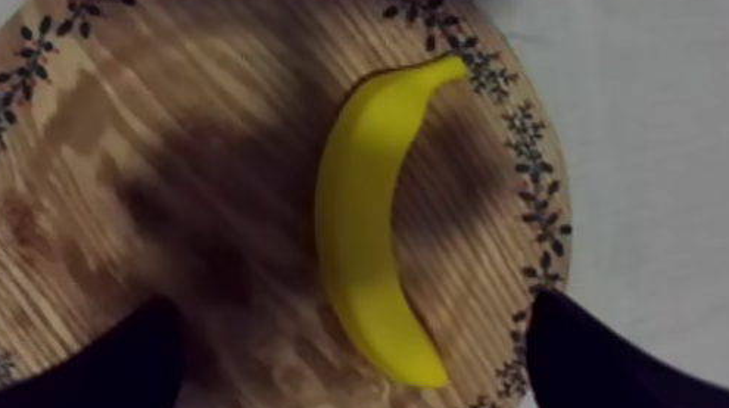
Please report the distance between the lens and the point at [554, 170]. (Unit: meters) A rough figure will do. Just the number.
0.26
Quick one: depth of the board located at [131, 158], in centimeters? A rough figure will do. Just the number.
23
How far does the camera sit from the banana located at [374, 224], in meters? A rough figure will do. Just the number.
0.22
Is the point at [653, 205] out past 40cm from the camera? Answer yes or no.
No
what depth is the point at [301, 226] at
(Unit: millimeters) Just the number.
250
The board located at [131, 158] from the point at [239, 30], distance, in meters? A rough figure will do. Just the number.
0.07
